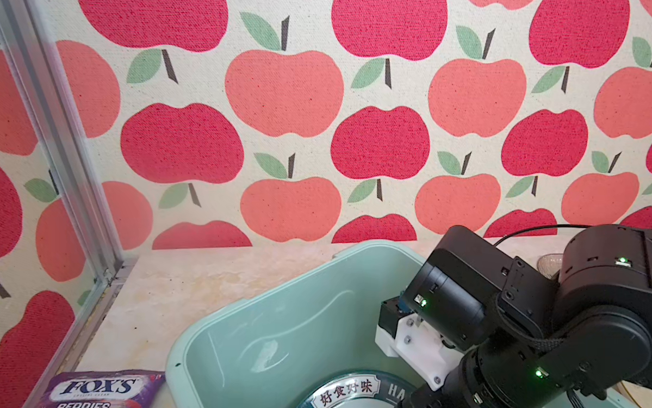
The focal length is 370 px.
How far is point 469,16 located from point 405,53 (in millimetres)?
117

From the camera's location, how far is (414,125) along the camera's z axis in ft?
2.175

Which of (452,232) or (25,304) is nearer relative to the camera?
(452,232)

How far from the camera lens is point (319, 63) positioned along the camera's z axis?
609 millimetres

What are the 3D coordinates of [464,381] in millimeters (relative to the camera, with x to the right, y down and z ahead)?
(104, 125, 256)

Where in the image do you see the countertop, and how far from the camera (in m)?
(173, 288), 0.638 m

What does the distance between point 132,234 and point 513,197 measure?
75.6 centimetres

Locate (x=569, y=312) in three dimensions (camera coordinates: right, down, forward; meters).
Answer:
(0.137, 0.057, 0.187)

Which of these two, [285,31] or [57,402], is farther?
[285,31]

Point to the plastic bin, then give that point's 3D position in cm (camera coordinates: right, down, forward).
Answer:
[219,356], at (-9.1, 12.5, 32.6)

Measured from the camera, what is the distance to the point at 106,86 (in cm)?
60.2

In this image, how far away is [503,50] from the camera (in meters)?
0.616

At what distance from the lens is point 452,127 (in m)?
0.670

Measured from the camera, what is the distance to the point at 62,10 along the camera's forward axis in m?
0.555

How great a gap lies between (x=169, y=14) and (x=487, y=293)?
0.560 meters

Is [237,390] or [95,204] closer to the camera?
[237,390]

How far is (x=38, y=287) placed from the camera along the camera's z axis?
1.863 feet

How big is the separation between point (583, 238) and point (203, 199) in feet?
2.021

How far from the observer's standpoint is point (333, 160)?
683 mm
